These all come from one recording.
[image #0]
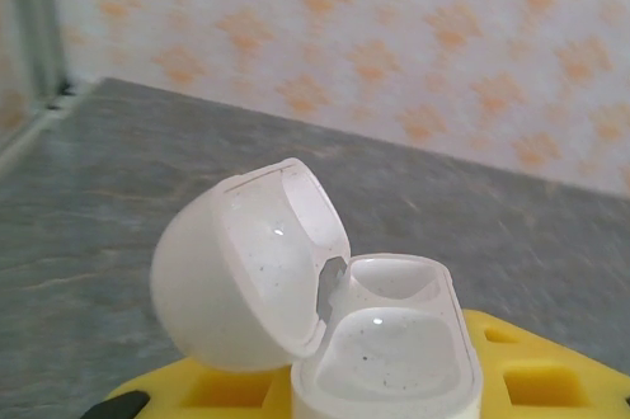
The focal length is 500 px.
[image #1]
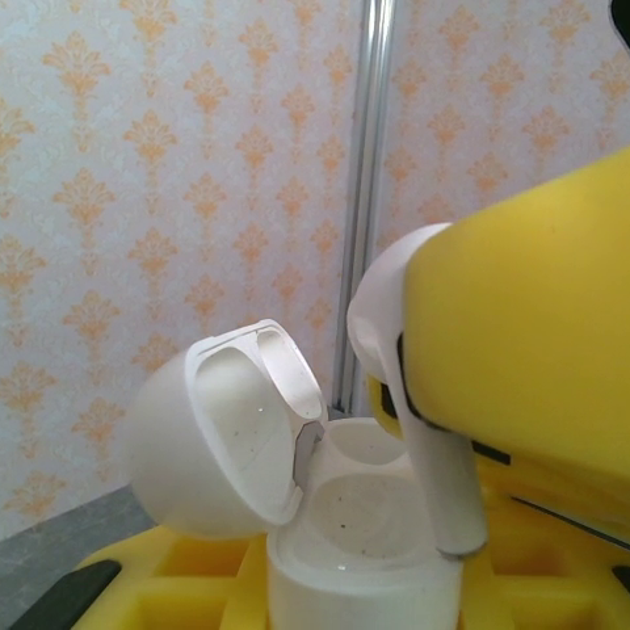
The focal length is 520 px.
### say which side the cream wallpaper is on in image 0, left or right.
right

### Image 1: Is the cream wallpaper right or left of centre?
left

